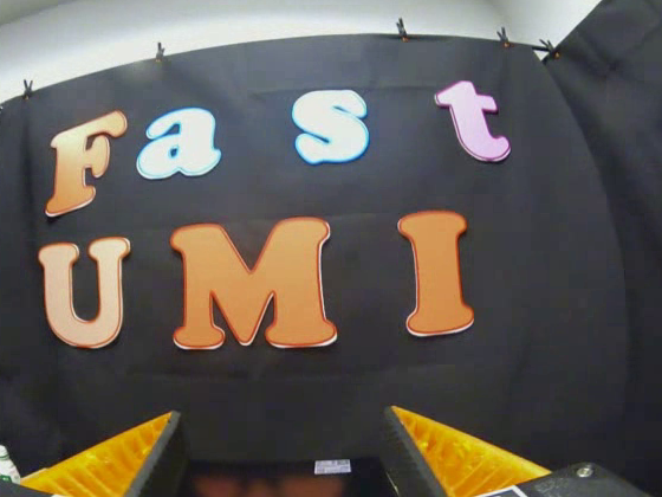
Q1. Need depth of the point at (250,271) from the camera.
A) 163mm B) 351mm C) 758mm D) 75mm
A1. C) 758mm

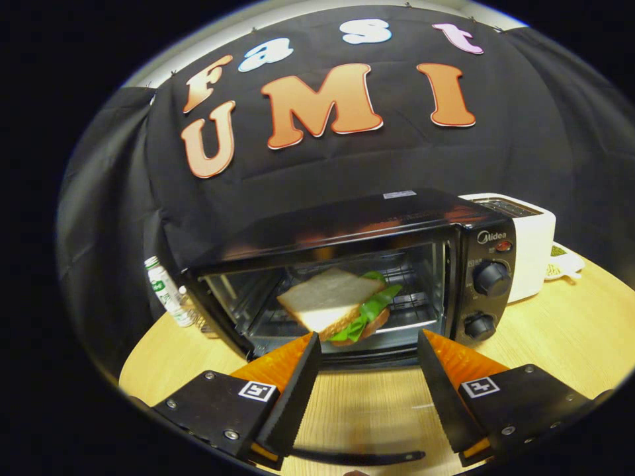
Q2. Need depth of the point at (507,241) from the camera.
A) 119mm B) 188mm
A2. A) 119mm

